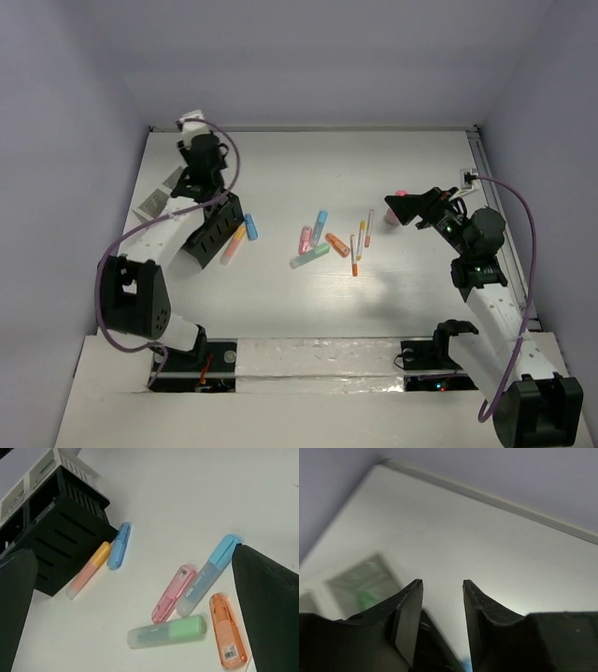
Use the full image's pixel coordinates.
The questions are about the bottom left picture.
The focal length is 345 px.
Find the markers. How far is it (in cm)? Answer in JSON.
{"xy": [169, 633], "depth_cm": 41.0}
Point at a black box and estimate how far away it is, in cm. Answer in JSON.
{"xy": [62, 528], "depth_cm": 55.8}
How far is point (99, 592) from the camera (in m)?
0.560
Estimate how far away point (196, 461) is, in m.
0.570
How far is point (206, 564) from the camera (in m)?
0.431
